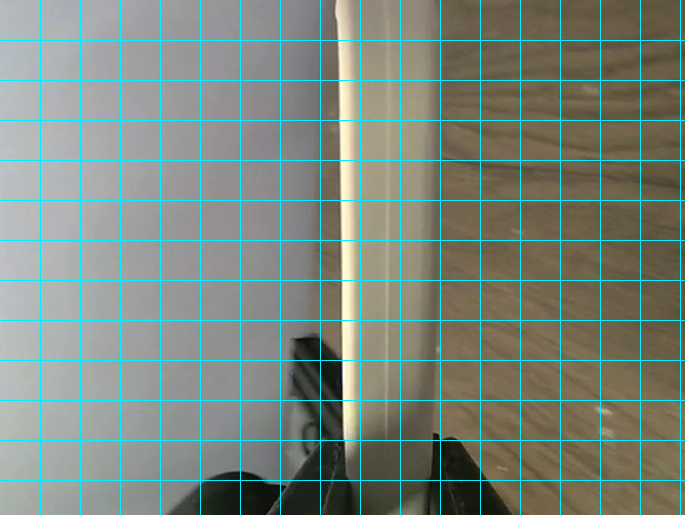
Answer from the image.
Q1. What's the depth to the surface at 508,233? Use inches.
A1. 10.8

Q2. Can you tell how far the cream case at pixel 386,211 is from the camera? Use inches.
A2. 2.5

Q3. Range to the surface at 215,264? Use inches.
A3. 25.1

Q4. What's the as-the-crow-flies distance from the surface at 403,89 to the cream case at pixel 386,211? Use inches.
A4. 0.5

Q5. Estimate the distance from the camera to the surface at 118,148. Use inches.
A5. 22.9

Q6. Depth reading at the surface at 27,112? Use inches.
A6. 21.8

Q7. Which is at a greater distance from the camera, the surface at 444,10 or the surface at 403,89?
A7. surface at 444,10

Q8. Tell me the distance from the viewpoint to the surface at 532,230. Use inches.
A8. 10.1

